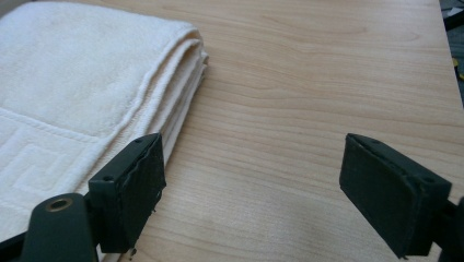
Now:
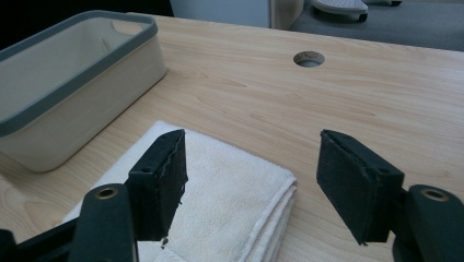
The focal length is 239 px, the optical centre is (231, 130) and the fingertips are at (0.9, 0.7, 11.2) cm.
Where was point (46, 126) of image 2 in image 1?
out of view
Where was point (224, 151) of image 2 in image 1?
[110, 14]
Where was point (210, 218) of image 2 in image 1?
[91, 81]
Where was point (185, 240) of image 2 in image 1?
[55, 104]
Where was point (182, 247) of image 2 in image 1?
[49, 112]
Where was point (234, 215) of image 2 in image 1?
[122, 73]
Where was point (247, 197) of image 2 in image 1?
[136, 52]
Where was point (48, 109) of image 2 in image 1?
out of view
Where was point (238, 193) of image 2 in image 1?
[125, 50]
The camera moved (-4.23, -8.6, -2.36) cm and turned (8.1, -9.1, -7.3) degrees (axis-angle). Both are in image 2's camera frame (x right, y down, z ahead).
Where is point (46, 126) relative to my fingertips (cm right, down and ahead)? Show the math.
Same point in image 1: out of view, so can't triangulate
Estimated depth: about 26.1 cm
Right of the camera: about -20.5 cm
Down from the camera: about -0.5 cm
Offset = (right, down, depth) - fingertips = (-20.5, -0.5, 26.1) - (0.9, 0.7, 11.2) = (-21.4, -1.2, 14.9) cm
Is that point where the fingertips would close? no
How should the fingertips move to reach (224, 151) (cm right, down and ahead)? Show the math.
Same point in image 1: (110, 14)
Lens distortion: small
Without the rotation = (110, 14) rotated by (-8.1, 9.1, 7.3) degrees = (171, 48)
Disparity in y = 48 - 151 = -103 px
Pixels from centre = 48 - 130 = -82 px
Depth = (focal length * move down - pixels from centre * move ahead) / disparity = (239 * (-8.6) - (-82) * (-2.36)) / (-103) = (-2055.4 - 193.52) / (-103) = -2248.92 / (-103) = 21.8 cm
Right of the camera = (x - centre x) * depth / focal length = (224 - 231) * 21.8 / 239 = -0.6 cm
Down from the camera = (y - centre y) * depth / focal length = (151 - 130) * 21.8 / 239 = 1.9 cm
Offset = (right, down, depth) - fingertips = (-0.6, 1.9, 21.8) - (0.9, 0.7, 11.2) = (-1.5, 1.2, 10.6) cm
Is that point where the fingertips would close? no
